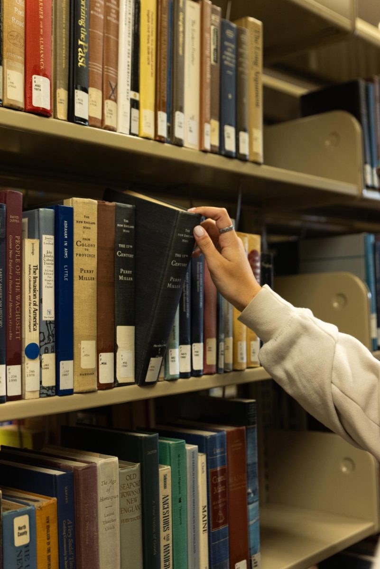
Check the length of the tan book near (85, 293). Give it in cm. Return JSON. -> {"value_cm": 23.8}
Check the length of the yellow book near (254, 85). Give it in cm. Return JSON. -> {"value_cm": 22.1}
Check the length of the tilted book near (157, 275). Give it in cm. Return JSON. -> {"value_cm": 23.8}
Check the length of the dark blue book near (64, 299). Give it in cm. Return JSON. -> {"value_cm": 22.9}
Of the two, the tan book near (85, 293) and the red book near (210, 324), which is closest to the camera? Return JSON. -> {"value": "tan book"}
